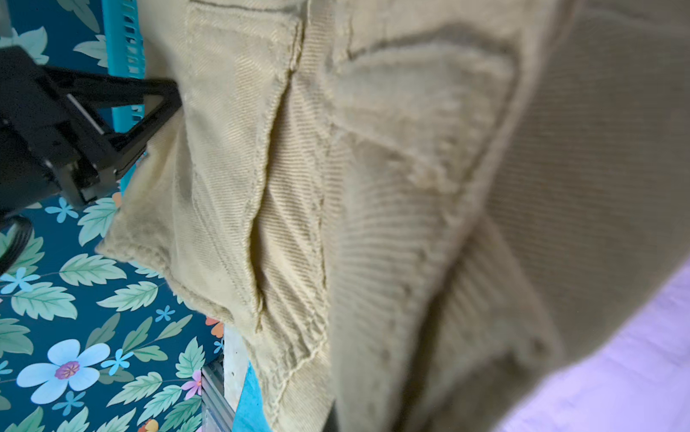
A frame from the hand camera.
Relative to the camera, the spot at column 689, row 427 sits at a depth of 12.5 centimetres.
Comparing the spot at column 258, row 199 and the spot at column 228, row 252, the smaller distance from the camera belongs to the spot at column 258, row 199.
The lilac pants @ column 670, row 334 and the spot at column 39, row 212 differ in depth, and the closer of them is the lilac pants @ column 670, row 334.
Measured from the camera, the spot at column 54, row 338 is 45.1 centimetres away.
From the lens, the spot at column 81, row 314 is about 46.3 centimetres away.
The scene depth at the spot at column 42, row 211 is 40.3 centimetres.
Between the lilac pants @ column 670, row 334 and the spot at column 228, row 252, the distance is 23.3 centimetres.
